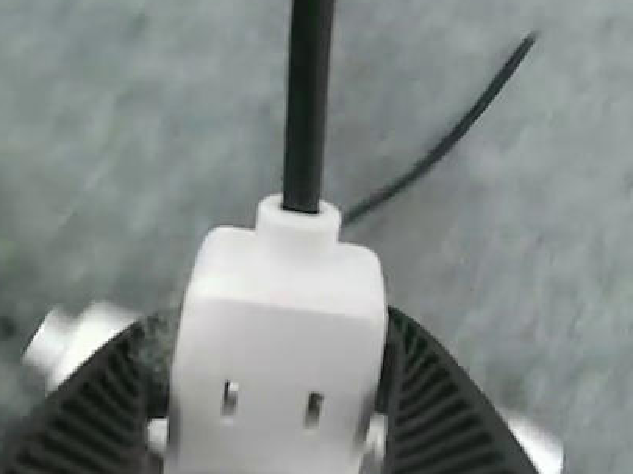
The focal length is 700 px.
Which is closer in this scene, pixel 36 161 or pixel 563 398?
pixel 36 161

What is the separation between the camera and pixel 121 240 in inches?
7.85

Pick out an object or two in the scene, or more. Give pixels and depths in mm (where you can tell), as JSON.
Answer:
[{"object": "white outlet socket", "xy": [272, 294], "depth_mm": 108}, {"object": "black cord", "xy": [311, 28]}, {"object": "thin black cable", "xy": [452, 140]}]

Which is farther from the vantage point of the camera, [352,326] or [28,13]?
[28,13]

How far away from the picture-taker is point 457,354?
0.821 ft

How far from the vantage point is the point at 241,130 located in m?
0.22

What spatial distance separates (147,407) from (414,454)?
41mm

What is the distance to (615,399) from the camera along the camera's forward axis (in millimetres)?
282

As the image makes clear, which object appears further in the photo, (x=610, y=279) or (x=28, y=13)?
(x=610, y=279)

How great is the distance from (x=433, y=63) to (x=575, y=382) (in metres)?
0.13

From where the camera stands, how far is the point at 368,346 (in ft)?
0.36

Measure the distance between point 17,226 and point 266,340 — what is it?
0.11 metres

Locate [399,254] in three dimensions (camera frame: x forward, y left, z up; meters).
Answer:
(0.245, -0.029, -0.006)

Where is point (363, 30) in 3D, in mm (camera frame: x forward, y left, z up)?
(247, -17, 73)

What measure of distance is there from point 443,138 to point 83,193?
13.0cm

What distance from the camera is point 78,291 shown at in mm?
193

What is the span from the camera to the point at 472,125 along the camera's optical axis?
264 mm

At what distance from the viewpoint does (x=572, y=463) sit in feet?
0.88
